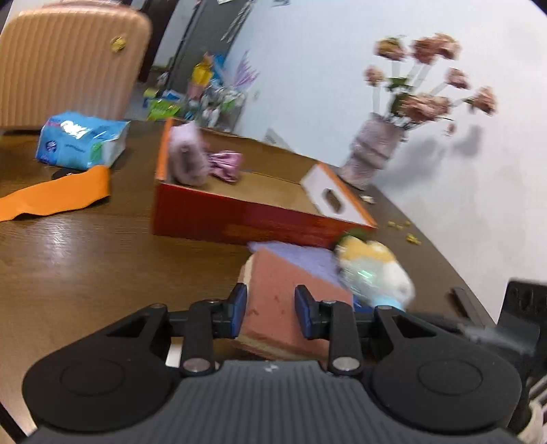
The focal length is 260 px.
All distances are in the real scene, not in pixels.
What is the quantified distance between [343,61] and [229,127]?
121.8 centimetres

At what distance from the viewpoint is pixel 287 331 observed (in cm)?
14.1

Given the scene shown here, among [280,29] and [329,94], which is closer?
[329,94]

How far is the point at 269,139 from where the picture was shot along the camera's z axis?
5.298 ft

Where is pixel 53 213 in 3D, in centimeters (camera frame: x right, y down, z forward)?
(-25.3, -1.6, 21.3)

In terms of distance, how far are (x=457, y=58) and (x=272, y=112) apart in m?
1.23

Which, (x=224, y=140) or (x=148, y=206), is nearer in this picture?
(x=148, y=206)

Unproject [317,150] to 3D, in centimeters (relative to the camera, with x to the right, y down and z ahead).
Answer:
(23.2, -39.6, 125.9)

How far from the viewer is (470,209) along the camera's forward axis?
635 mm

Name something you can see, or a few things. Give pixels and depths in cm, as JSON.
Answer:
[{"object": "terracotta sponge", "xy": [274, 307], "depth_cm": 15.0}, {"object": "pink bow", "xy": [226, 164], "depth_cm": 42.4}, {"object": "red cardboard box", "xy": [239, 219], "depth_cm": 29.6}, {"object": "tissue pack", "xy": [79, 140], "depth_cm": 26.6}, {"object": "grey-pink plush", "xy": [188, 161], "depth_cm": 33.5}]

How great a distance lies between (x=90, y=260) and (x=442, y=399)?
0.28 m

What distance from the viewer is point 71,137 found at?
0.849 feet

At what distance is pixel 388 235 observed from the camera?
597 mm

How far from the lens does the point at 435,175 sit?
74.4 cm

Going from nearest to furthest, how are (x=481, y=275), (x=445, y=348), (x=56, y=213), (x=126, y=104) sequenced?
(x=445, y=348) < (x=56, y=213) < (x=126, y=104) < (x=481, y=275)

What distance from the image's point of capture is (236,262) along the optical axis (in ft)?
0.99

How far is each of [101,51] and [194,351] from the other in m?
0.46

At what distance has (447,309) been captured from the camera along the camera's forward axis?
0.44 m
